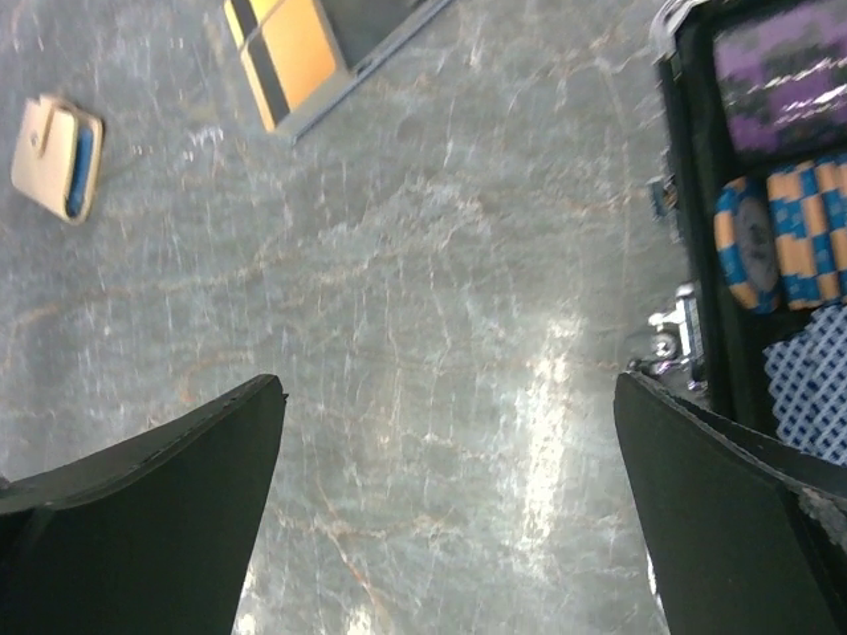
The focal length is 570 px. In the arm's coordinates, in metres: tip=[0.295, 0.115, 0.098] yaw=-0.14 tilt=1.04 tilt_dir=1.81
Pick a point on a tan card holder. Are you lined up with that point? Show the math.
Tan card holder: pixel (56, 163)
Going straight down, the gripper lands at: (571, 370)
Gap right in the picture ≈ -0.385 m
Gap up in the picture ≈ 0.142 m
Picture right, in the arm's axes = (cos(yaw), sin(yaw)) = (cos(-0.14), sin(-0.14)) = (0.990, -0.140)
Picture up, in the arm's axes = (-sin(yaw), cos(yaw)) = (0.140, 0.990)
Move = gap right × picture right + gap up × picture up = -0.385 × (0.990, -0.140) + 0.142 × (0.140, 0.990) = (-0.361, 0.194) m
Target = tip + move = (0.295, 0.115) + (-0.361, 0.194) = (-0.066, 0.309) m
Length of the move = √((-0.361)² + 0.194²) = 0.410 m
Lined up (within 0.02 m)? 0.410 ≥ 0.02, so no
